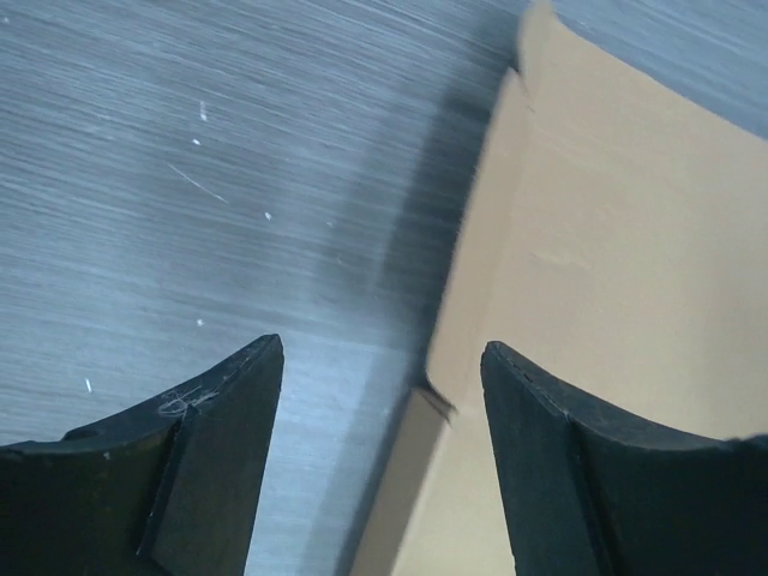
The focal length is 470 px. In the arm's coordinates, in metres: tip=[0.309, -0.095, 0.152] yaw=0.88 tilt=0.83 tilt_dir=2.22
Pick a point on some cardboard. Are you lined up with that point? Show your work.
Cardboard: pixel (612, 257)
Going straight down, the gripper lands at: (323, 299)
Gap right in the picture: about 0.200 m
Gap up in the picture: about 0.026 m
Picture right, in the arm's axes = (cos(yaw), sin(yaw)) = (cos(0.88), sin(0.88)) = (0.637, 0.771)
Picture up, in the arm's axes = (-sin(yaw), cos(yaw)) = (-0.771, 0.637)
Move = gap right * picture right + gap up * picture up = 0.200 * (0.637, 0.771) + 0.026 * (-0.771, 0.637) = (0.107, 0.171) m
New position = tip + move = (0.309, -0.095) + (0.107, 0.171) = (0.416, 0.076) m
Length of the move = sqrt(0.107^2 + 0.171^2) = 0.202 m
Lined up (within 0.02 m)? 0.202 >= 0.02, so no
